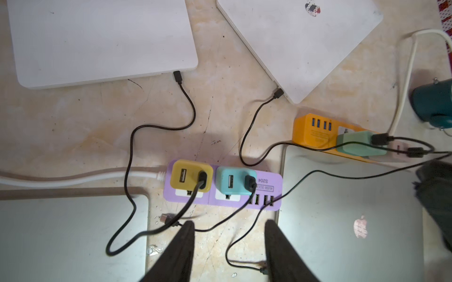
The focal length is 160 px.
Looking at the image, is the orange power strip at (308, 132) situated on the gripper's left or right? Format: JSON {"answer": "right"}
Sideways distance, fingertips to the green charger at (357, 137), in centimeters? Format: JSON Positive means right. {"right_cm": 18.2}
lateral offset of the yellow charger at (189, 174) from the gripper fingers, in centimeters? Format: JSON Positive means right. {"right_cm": -3.7}
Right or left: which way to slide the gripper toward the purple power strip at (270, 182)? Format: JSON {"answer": "right"}
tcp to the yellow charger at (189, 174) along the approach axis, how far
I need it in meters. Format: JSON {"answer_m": 0.063}
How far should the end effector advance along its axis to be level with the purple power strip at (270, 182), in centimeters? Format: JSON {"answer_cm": 11.1}
